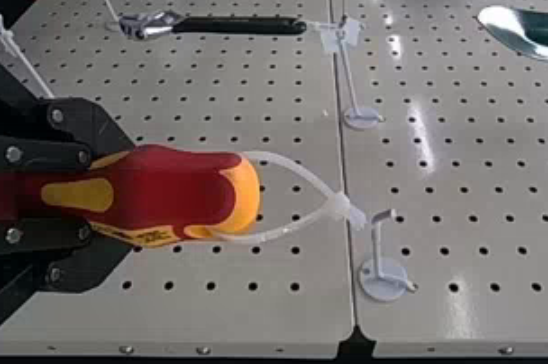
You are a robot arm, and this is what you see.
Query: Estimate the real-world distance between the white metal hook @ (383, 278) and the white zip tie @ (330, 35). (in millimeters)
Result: ~201 mm
